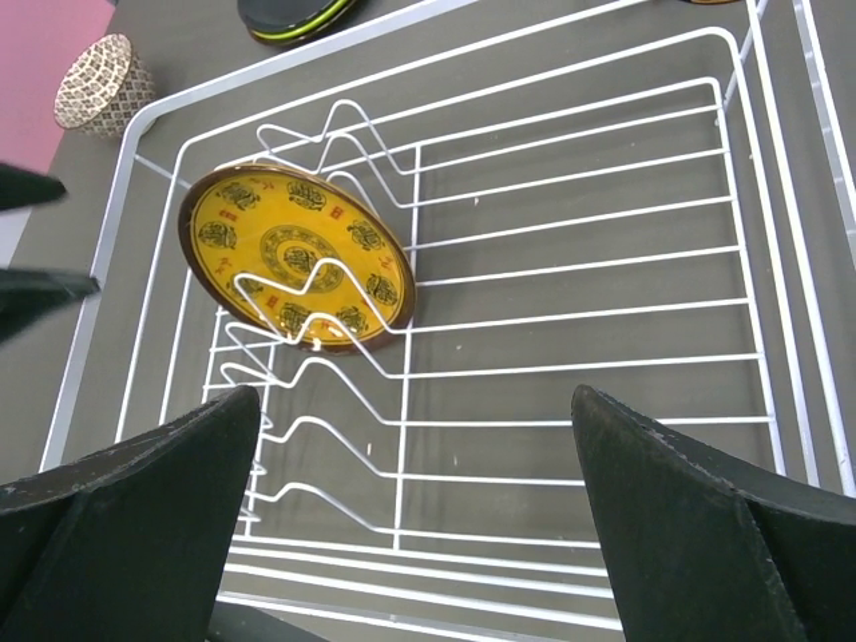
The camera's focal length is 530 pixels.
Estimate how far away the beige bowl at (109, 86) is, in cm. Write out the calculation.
Physical size ≈ 10.2 cm
Opposite edges: (69, 130), (136, 55)
Size in pixels = √((136 − 69)² + (130 − 55)²) = 101 px
Depth = focal length × physical size ÷ size in pixels = 530 × 10.2 ÷ 101 = 53.5 cm
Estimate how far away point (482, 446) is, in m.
0.314
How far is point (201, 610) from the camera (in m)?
0.110
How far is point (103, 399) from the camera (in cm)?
47.2
